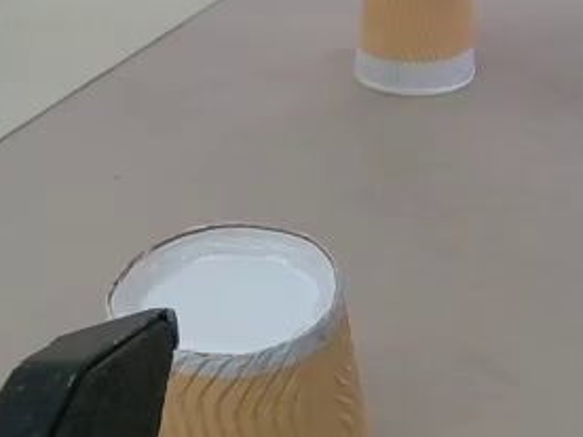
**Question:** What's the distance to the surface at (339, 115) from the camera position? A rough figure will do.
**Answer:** It's about 46cm away.

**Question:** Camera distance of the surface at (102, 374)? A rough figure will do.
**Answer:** The surface at (102, 374) sits about 8cm away.

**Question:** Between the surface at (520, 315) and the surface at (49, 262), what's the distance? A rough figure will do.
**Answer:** Somewhere around 19cm.

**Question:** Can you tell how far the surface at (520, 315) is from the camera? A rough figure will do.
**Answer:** Depth: 31cm.

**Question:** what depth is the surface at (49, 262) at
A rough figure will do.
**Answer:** The depth is 36cm.

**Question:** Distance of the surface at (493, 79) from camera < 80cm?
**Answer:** yes

